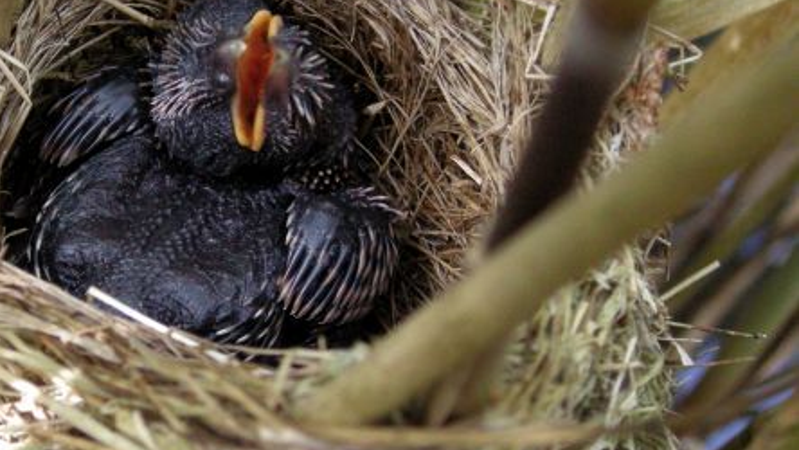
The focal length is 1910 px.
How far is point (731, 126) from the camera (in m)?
0.16
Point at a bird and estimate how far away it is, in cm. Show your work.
Location: (215, 184)
Edges: (42, 112), (395, 256)
Size in the image = √((395 − 42)² + (256 − 112)²) = 381 px
True size ≈ 5.6 cm
Distance from the camera = focal length × true size ÷ size in the image = 1910 × 5.6 ÷ 381 = 28.1 cm
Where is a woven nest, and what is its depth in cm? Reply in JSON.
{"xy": [204, 423], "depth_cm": 21.1}
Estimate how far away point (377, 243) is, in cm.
26.8
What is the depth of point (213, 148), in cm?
28.6
